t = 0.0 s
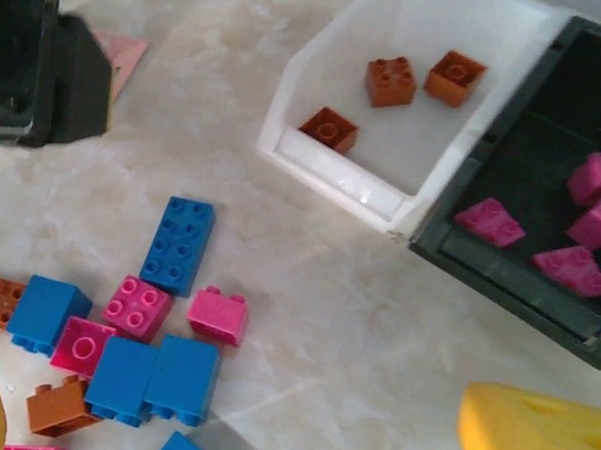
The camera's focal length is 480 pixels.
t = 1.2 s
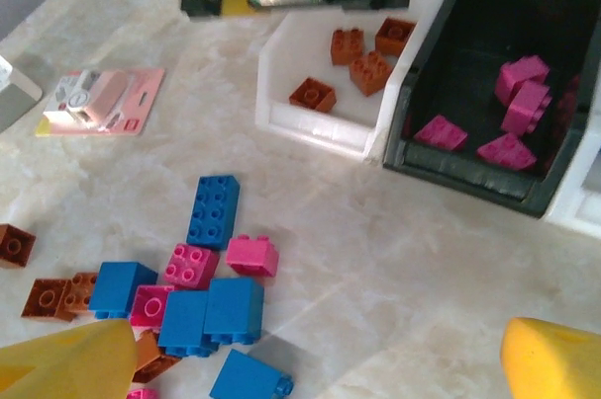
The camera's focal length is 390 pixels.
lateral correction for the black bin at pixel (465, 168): 4.3 inches to the right.
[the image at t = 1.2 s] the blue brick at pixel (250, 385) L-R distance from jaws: 1.7 inches to the left.
